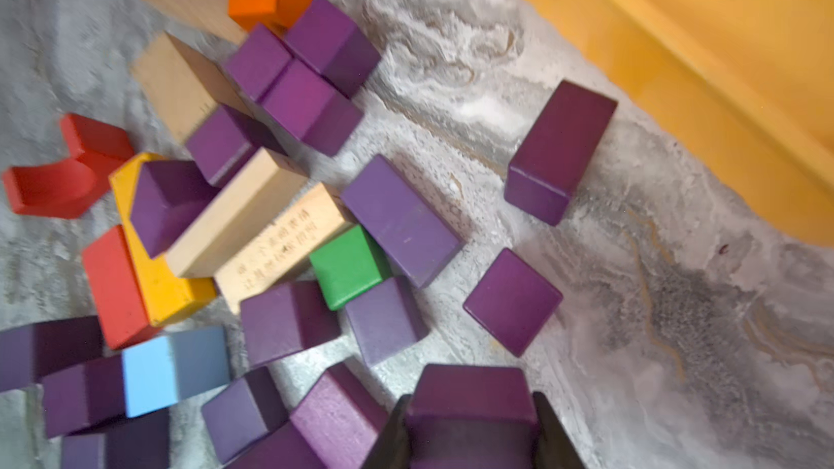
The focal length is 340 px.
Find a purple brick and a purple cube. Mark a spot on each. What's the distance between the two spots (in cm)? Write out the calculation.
Purple brick: at (549, 164), depth ≈ 14.7 cm
Purple cube: at (512, 301), depth ≈ 13.6 cm
Offset across the image ≈ 5.5 cm
Depth offset = 14.7 − 13.6 = 1.1 cm
Straight-line distance = √(offset across the image² + depth offset²) = √(5.5² + 1.1²) = 5.6 cm
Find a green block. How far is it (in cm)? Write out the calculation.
Position in the image: (349, 263)
Edges: (319, 284), (379, 247)
Span in pixels = √((379 − 319)² + (284 − 247)²) = 70 px
Actual span ≈ 3.4 cm
Depth = focal length × actual span ÷ span in pixels = 340 × 3.4 ÷ 70 = 16.5 cm
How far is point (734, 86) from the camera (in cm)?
9.4
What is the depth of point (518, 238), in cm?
16.7
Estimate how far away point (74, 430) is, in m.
0.170
